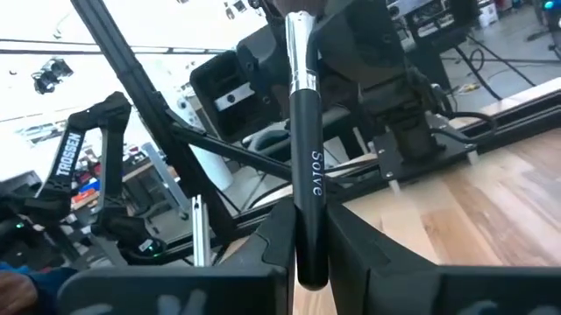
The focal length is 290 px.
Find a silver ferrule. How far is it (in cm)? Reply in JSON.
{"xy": [301, 25], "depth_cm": 12.6}
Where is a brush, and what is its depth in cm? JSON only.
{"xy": [308, 131], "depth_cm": 11.4}
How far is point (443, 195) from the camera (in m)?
0.338
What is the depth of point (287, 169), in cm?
45.2
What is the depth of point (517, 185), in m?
0.293
